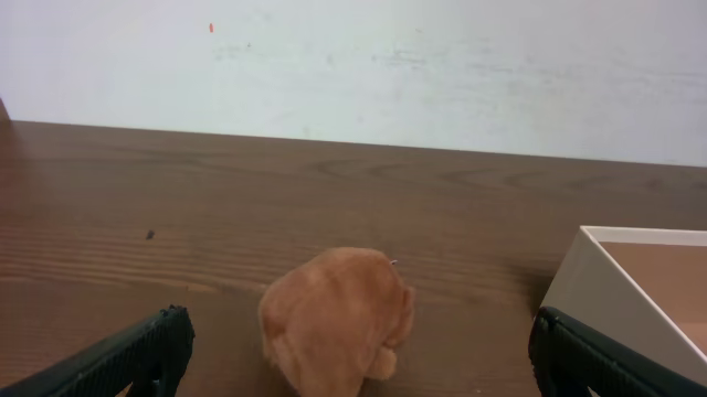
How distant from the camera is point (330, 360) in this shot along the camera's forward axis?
207mm

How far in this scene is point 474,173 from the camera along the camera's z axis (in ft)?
1.780

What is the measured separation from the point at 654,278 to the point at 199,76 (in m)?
0.607

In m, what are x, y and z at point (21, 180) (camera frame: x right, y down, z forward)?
(-0.418, -0.023, 0.444)

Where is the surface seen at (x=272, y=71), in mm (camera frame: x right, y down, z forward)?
(-126, -195, 543)

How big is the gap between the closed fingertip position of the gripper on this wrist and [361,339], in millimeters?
130

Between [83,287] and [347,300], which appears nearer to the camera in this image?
[347,300]

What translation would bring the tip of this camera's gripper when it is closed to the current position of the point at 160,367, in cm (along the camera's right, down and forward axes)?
(-4.6, 0.7, -0.9)

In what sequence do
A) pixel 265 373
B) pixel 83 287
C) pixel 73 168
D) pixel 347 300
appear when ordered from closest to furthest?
pixel 347 300 → pixel 265 373 → pixel 83 287 → pixel 73 168

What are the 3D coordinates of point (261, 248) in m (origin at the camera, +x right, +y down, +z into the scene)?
(-0.097, 0.051, 0.368)

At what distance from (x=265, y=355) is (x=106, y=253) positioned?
209 millimetres

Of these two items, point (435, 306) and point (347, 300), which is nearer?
point (347, 300)

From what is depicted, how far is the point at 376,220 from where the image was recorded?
1.391ft

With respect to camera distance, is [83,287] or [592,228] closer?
[592,228]

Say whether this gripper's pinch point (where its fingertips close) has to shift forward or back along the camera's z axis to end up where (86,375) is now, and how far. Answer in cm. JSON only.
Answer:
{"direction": "back", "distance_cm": 3.0}

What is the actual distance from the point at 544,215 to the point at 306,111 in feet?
1.236

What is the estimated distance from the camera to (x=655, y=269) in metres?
0.278

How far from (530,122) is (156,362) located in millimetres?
618

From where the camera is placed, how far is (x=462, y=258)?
0.377 m

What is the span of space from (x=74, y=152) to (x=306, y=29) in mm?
381

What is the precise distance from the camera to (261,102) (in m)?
0.569

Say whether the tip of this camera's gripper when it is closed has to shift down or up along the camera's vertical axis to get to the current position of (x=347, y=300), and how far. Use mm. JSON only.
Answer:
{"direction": "down", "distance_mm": 28}

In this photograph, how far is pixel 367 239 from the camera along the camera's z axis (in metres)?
0.392

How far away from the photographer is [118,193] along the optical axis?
434mm

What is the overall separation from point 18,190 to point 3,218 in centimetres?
6.3

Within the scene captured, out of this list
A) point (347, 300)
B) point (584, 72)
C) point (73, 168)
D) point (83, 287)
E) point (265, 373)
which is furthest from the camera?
point (584, 72)

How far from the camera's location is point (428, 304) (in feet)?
1.051
